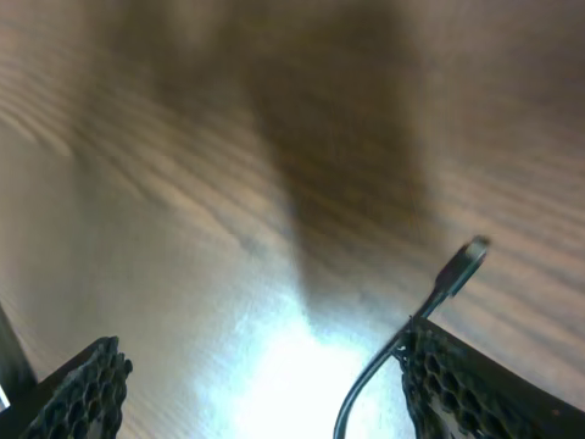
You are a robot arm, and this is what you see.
Operator: Whether the thin black charger @ <460, 268> is to the gripper's right. (Y/N)
Robot: Y
Operator: Along the approach direction, how far is the thin black charger @ <460, 268> past the fingertips (centimeters)?
Robot: 9.9 cm.
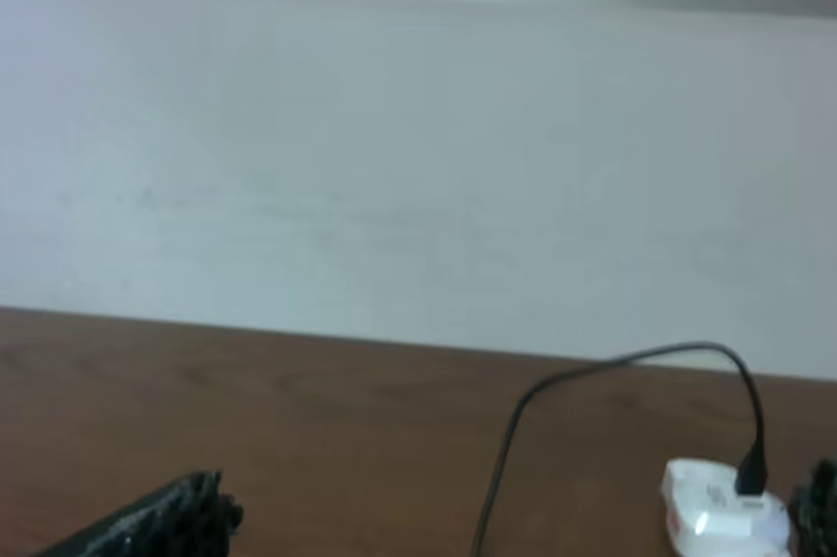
Operator: Whether the socket @ <739, 556> is to the gripper's right. (Y/N)
Robot: Y
Operator: Along the approach direction, how far is the socket @ <739, 556> past the fingertips (centimeters)?
Robot: 18.5 cm.
